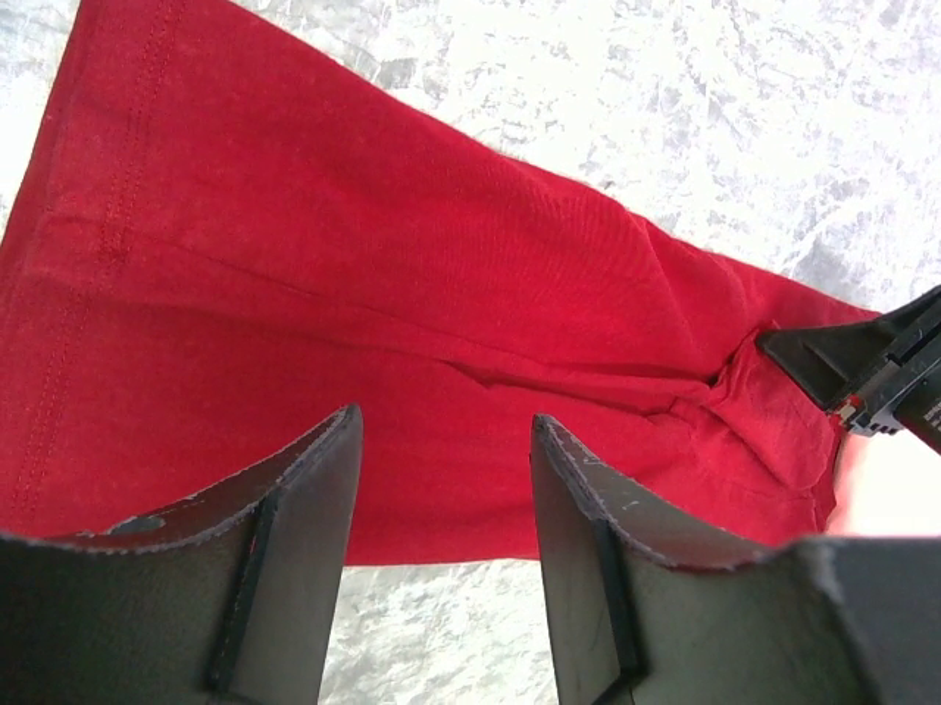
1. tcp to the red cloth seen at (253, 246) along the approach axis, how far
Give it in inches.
4.4 in
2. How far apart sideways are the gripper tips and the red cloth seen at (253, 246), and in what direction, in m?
Left: 0.088 m
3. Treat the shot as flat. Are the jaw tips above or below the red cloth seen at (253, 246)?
Below
